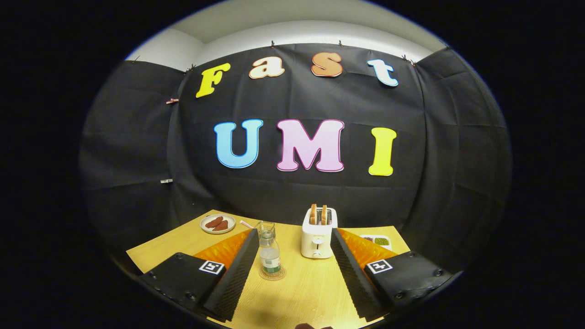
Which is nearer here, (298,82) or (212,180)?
(298,82)

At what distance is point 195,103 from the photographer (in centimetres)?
82.7

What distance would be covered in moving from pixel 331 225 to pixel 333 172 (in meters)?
0.363

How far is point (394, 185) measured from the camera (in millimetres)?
719

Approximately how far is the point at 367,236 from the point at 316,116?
724 millimetres

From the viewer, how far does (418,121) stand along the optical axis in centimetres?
64.8

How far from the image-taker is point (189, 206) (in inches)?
36.74

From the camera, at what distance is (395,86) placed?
642mm

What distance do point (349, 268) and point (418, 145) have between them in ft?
3.126

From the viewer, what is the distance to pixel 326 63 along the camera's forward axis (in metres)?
0.684

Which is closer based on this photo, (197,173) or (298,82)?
(298,82)

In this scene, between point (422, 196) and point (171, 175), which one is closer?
point (422, 196)

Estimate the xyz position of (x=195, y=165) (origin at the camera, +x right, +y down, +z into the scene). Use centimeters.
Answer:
(-69.2, -4.4, 87.4)

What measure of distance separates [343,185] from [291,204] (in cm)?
30.6

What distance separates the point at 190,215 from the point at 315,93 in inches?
51.82

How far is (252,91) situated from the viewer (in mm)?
760

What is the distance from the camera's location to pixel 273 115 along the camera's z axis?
0.761m

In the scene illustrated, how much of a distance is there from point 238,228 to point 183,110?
1.080 meters

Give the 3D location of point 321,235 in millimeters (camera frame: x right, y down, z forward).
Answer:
(83, 235, 431)

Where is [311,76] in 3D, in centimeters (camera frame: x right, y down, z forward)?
(9.4, -63.1, 70.8)

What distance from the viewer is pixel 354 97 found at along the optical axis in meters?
0.694
